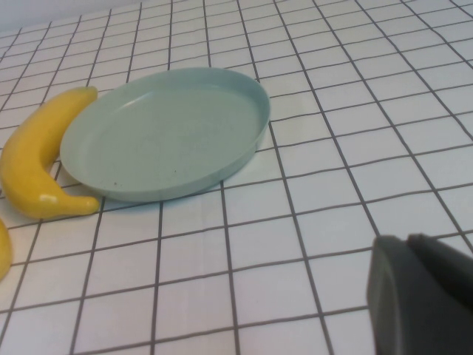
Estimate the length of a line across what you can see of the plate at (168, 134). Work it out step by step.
Actual size ≈ 18.4 cm
Edge pixels: (61, 157), (268, 114)
Size in pixels = √((268 - 61)² + (157 - 114)²) = 211 px
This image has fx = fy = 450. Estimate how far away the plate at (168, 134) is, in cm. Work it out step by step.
Distance from the camera = focal length · actual size / size in pixels = 450 · 18.4 / 211 = 39.2 cm
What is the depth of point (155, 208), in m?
0.349
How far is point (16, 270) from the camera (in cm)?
32.3
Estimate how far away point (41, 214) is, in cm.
34.6
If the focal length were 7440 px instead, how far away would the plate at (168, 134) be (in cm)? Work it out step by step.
Distance from the camera = focal length · actual size / size in pixels = 7440 · 18.4 / 211 = 648.8 cm
